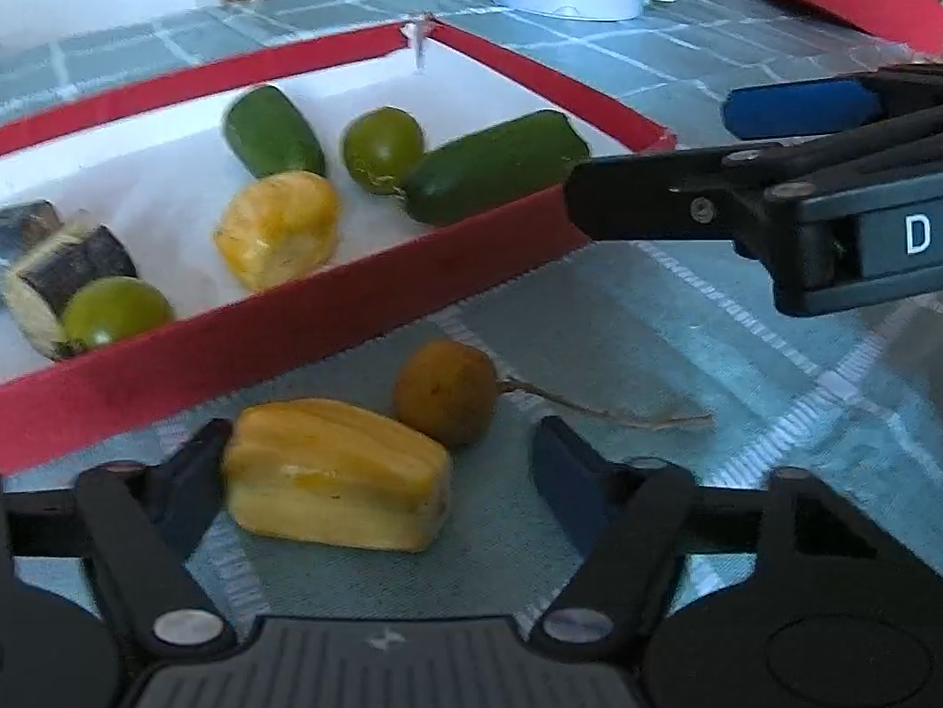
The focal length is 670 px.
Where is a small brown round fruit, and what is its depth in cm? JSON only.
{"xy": [446, 406], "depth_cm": 15.8}
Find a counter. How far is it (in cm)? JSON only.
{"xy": [703, 322], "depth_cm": 20.3}
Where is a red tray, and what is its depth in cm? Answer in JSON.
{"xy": [179, 366], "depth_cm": 16.5}
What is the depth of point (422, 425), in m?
0.159
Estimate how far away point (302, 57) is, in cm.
34.2
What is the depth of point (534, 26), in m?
0.499
